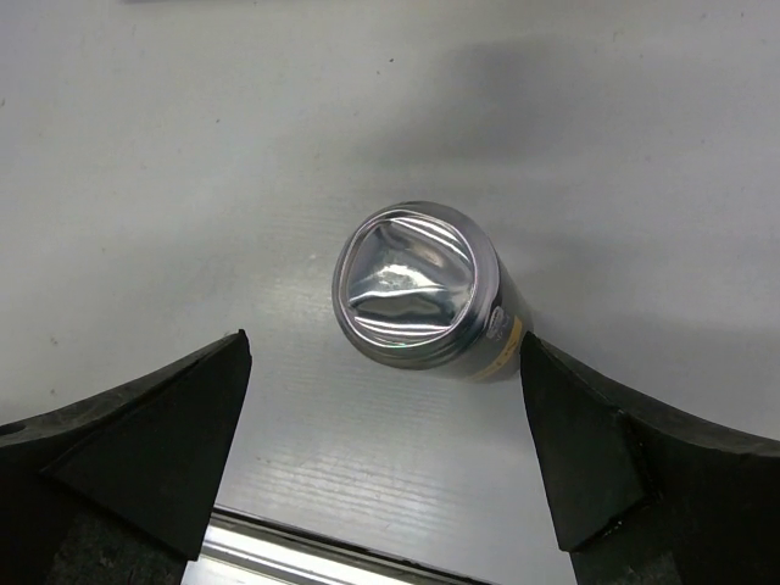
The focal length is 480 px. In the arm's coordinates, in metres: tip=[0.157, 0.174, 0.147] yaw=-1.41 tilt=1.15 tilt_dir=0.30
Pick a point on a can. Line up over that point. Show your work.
Can: pixel (427, 297)
Where the gripper would land: (383, 349)
Error right in the picture: about 0.015 m
Error up in the picture: about 0.015 m
Picture right, in the arm's axes = (cos(yaw), sin(yaw)) = (cos(-1.41), sin(-1.41)) = (0.160, -0.987)
Picture up, in the arm's axes = (-sin(yaw), cos(yaw)) = (0.987, 0.160)
Move = error right * picture right + error up * picture up = 0.015 * (0.160, -0.987) + 0.015 * (0.987, 0.160) = (0.017, -0.012) m
New position = tip + move = (0.157, 0.174) + (0.017, -0.012) = (0.174, 0.162) m
Length of the move = sqrt(0.017^2 + (-0.012)^2) = 0.021 m
Lined up to begin with (within 0.02 m)? 0.021 >= 0.02, so no
